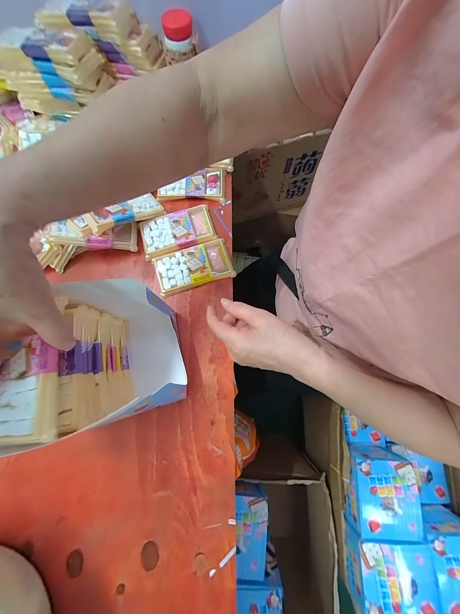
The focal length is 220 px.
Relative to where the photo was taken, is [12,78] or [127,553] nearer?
[127,553]

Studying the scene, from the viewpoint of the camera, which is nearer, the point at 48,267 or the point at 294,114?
the point at 294,114

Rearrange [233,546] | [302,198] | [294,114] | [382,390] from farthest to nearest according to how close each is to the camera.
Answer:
[302,198] → [233,546] → [382,390] → [294,114]

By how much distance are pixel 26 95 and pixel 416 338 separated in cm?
66.3

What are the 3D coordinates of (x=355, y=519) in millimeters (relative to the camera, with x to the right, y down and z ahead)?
(305, 515, 531)

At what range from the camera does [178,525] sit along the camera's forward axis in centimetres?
30.5

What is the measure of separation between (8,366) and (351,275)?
1.214 feet

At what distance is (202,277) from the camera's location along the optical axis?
38.4 cm

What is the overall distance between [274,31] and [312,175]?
0.69 meters

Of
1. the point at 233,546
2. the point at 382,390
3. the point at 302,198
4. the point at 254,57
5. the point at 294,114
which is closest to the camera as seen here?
the point at 254,57

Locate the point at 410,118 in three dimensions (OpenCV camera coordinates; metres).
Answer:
(0.130, -0.135, 0.158)

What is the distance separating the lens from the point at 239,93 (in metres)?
0.19

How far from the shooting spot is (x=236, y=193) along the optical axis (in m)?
0.73

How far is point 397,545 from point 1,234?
0.88 meters

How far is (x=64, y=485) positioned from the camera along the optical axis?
320 mm

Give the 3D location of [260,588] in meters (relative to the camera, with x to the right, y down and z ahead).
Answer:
(0.070, 0.639, 0.499)

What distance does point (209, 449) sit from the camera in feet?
1.07

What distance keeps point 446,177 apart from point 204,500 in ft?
1.44

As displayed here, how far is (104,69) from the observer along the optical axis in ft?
1.26

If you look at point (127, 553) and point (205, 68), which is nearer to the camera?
point (205, 68)

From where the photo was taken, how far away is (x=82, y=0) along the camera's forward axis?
13.90 inches

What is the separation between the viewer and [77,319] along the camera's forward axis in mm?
267

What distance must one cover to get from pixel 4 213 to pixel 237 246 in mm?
1014
